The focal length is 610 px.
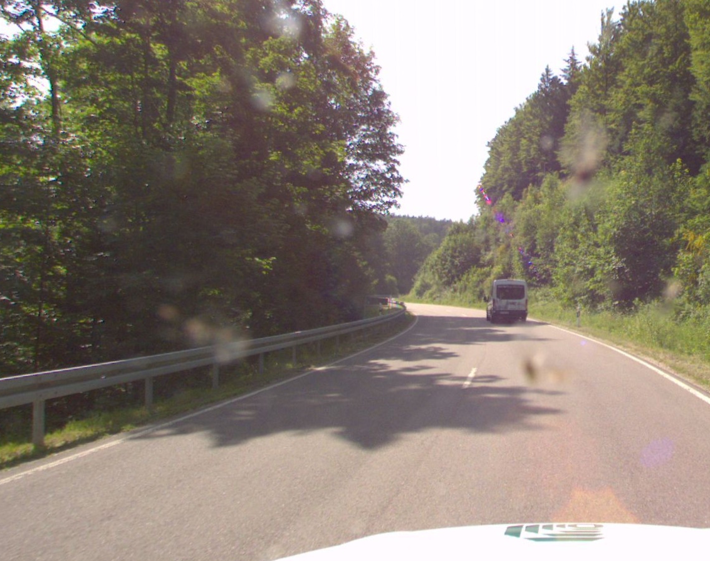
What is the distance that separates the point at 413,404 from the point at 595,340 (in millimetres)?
12492

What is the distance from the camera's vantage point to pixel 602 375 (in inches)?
427

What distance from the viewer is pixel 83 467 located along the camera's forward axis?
6.74 m

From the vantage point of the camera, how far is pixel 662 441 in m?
5.67

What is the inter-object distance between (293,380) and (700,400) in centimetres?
781

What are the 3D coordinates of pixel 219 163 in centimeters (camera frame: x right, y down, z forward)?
(-291, -269, 1606)

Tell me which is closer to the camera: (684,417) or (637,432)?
(637,432)

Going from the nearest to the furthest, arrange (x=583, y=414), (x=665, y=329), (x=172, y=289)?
(x=583, y=414)
(x=172, y=289)
(x=665, y=329)

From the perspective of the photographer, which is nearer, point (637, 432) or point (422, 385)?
point (637, 432)

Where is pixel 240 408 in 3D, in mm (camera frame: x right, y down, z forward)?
(-1497, 1838, 9681)

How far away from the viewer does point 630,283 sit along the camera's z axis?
29.0 metres

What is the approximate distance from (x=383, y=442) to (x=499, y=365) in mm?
7255

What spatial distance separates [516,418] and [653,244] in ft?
83.4

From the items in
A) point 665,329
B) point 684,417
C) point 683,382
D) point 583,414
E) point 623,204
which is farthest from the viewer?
point 623,204

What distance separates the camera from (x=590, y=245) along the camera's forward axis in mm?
37517

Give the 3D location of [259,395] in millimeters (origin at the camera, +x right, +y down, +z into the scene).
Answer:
(-1415, 1881, 10956)

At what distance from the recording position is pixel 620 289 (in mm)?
31889

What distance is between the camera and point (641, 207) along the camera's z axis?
32.1 m

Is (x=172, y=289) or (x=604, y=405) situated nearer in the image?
(x=604, y=405)

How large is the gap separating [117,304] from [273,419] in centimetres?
916

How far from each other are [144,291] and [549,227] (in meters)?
49.2

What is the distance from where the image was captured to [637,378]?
10.0 metres

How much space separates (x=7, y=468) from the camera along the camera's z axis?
7.07 m
